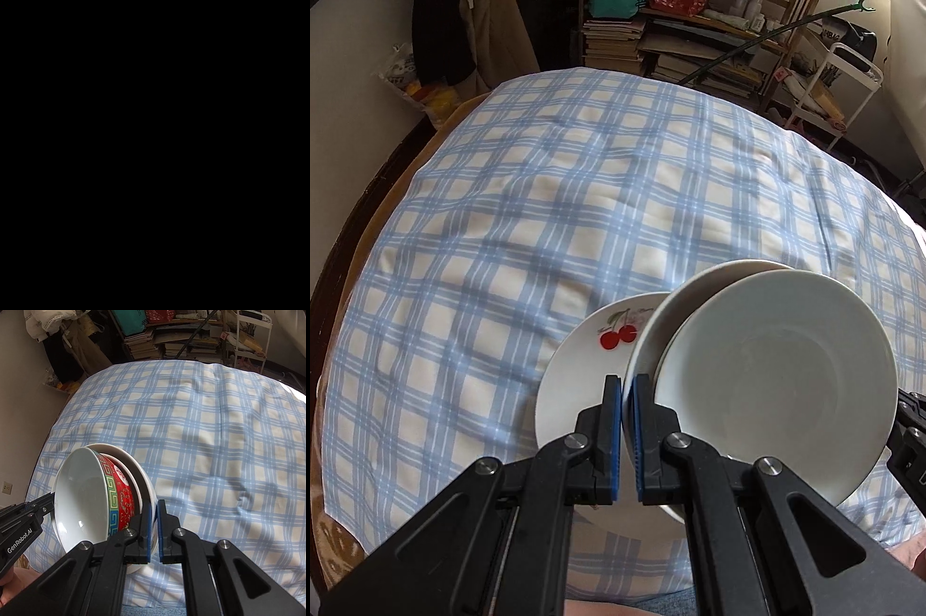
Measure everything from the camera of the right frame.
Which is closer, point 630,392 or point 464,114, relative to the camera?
point 630,392

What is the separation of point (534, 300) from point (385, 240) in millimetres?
221

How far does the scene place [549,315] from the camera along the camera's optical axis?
0.233m

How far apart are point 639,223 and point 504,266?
12.7cm

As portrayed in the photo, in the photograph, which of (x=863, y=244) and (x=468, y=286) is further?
(x=863, y=244)

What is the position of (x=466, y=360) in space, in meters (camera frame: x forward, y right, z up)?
(0.220, -0.128, -0.044)

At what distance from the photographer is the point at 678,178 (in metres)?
0.279

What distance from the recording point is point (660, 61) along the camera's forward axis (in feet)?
2.336

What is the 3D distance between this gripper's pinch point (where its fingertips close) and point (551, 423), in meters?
0.088

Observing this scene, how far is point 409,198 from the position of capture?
0.931 feet

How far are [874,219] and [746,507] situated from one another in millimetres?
490

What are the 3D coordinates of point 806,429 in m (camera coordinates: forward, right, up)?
(0.118, 0.095, -0.063)

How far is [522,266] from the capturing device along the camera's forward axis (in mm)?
244

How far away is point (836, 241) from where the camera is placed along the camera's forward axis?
0.274 meters

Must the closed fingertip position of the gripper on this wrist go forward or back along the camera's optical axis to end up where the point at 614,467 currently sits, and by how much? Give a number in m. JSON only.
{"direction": "back", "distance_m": 0.058}

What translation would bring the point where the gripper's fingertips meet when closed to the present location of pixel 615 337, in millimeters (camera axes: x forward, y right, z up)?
(91, -7, 13)

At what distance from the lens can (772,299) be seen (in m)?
0.116

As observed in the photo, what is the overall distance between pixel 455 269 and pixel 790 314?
0.266 m

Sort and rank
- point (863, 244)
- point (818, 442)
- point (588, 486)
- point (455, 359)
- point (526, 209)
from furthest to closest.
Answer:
point (863, 244)
point (526, 209)
point (455, 359)
point (818, 442)
point (588, 486)

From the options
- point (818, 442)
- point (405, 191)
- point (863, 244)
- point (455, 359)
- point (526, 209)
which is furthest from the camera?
point (405, 191)

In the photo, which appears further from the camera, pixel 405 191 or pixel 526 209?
pixel 405 191

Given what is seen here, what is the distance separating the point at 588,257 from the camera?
0.243 metres

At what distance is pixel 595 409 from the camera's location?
9.9cm

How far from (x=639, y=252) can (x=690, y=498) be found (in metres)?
0.214

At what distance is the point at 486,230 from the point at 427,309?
9.5 cm

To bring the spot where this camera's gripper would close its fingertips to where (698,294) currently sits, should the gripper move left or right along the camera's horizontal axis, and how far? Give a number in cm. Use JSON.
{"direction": "right", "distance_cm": 3.0}

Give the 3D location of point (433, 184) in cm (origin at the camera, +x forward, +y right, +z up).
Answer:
(28.2, -22.8, 15.0)
